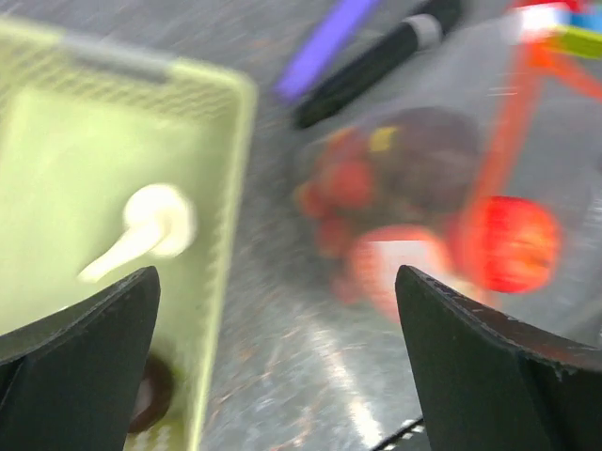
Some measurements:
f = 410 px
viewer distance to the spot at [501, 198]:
10 inches
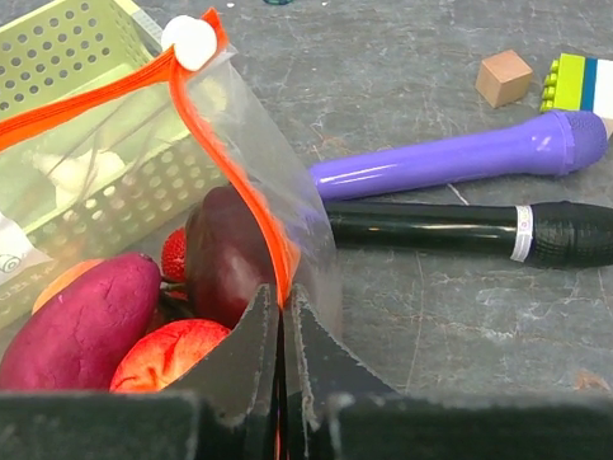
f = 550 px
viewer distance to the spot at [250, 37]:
21 inches
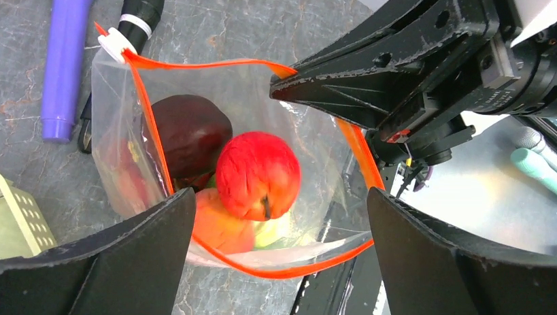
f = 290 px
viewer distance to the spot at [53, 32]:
13 inches
